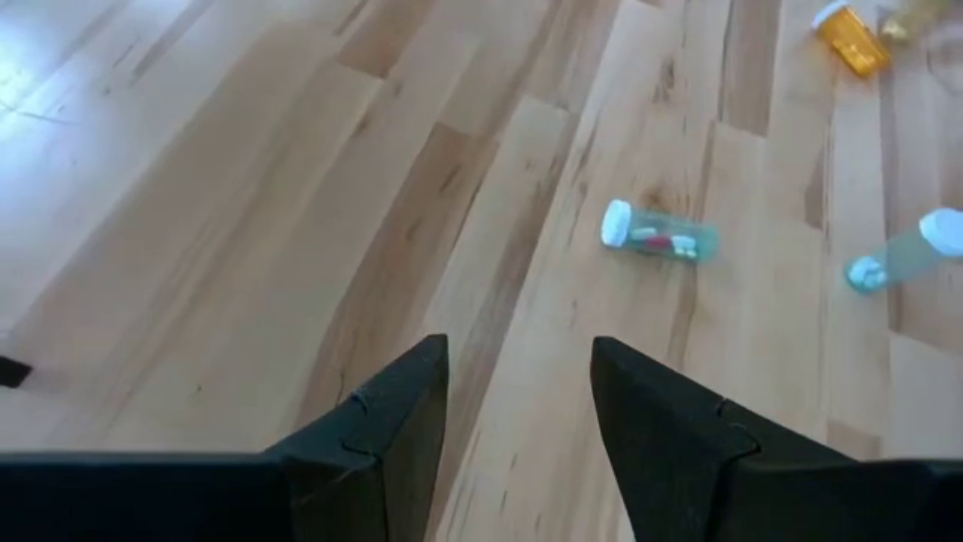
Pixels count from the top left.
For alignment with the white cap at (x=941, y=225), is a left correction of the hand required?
nope

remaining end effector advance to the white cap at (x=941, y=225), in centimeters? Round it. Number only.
14

